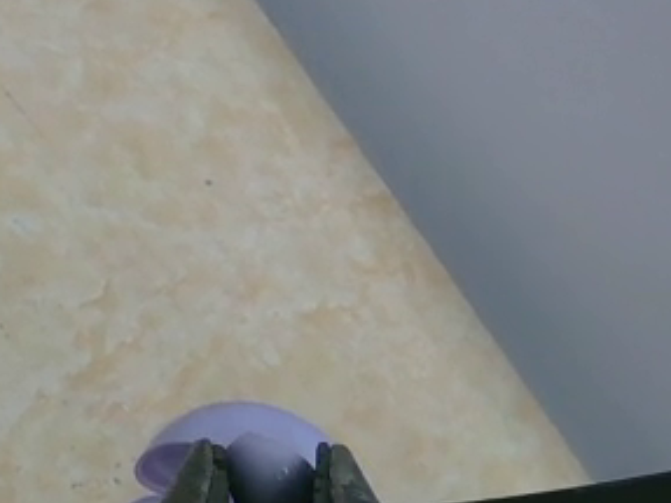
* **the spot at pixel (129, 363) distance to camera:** 17.4 inches
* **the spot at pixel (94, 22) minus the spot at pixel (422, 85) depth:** -5.5 inches
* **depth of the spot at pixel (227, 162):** 23.2 inches
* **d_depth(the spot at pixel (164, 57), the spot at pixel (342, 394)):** 3.4 inches
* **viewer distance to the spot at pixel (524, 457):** 23.6 inches
